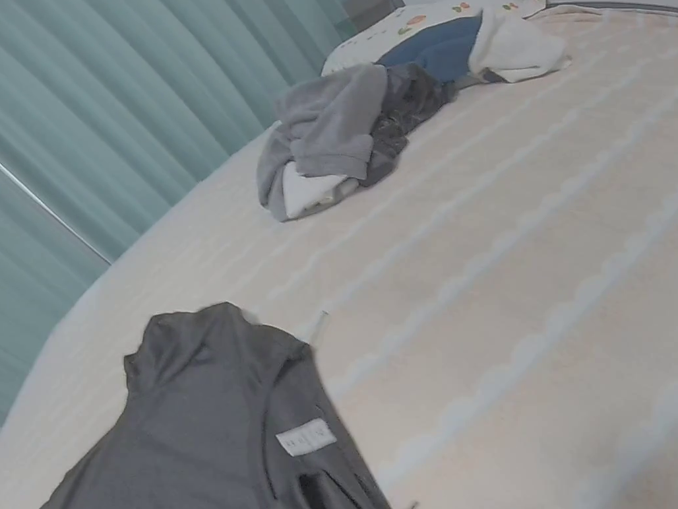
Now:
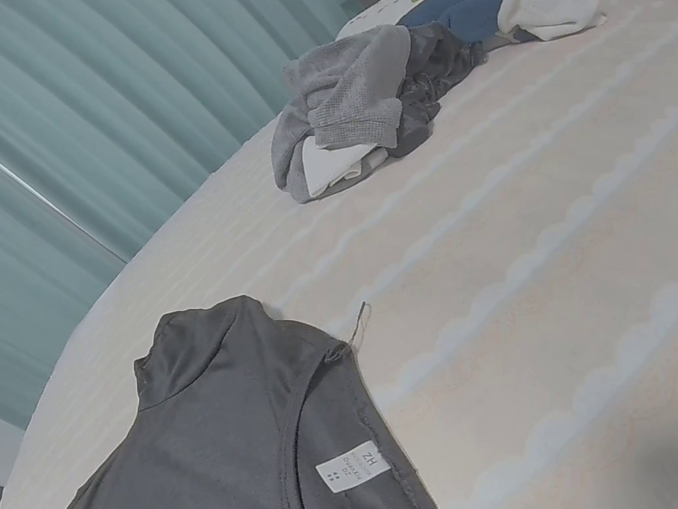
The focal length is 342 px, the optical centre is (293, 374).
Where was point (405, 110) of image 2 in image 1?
[375, 146]
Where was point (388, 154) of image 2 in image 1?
[358, 184]
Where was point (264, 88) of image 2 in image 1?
[254, 102]
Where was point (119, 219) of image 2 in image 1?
[106, 220]
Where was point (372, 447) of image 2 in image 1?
[322, 423]
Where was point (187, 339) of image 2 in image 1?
[173, 338]
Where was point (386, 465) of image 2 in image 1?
[332, 438]
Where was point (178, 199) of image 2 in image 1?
[166, 203]
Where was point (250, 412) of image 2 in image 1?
[227, 400]
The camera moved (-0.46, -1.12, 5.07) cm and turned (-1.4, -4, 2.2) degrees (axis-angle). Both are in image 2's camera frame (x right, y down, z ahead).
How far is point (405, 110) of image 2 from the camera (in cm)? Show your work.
Same point in image 1: (375, 146)
Lens distortion: too large to triangulate
Depth ≈ 29.4 cm
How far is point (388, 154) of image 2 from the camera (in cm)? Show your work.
Same point in image 1: (358, 184)
Lens distortion: too large to triangulate
Depth ≈ 32.8 cm
